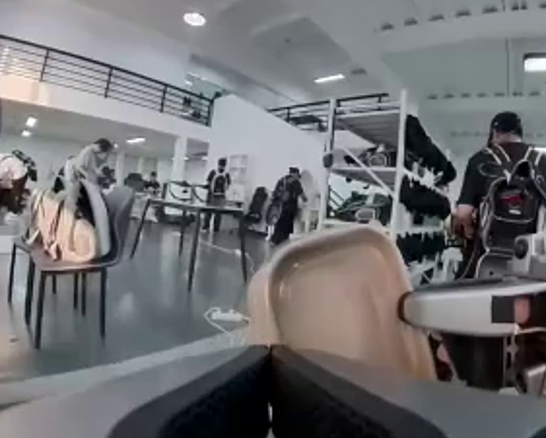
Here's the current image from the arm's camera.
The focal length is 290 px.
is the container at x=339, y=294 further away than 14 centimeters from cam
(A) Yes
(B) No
(A) Yes
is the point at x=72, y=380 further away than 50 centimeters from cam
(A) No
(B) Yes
(B) Yes
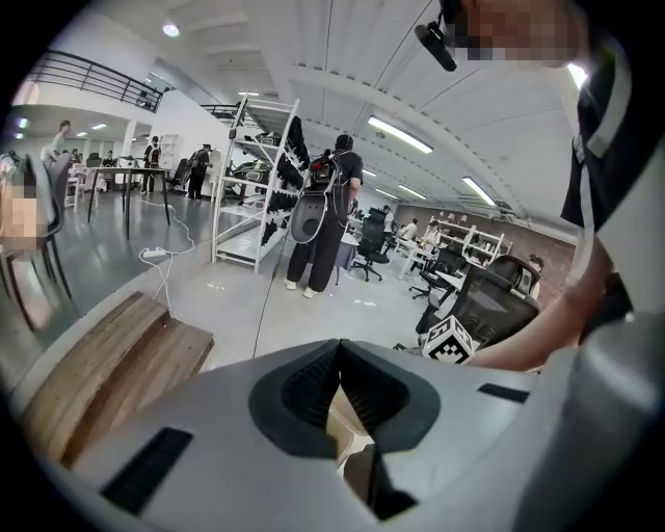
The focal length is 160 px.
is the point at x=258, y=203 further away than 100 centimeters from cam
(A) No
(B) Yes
(B) Yes
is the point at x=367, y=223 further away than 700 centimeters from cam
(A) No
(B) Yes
(A) No
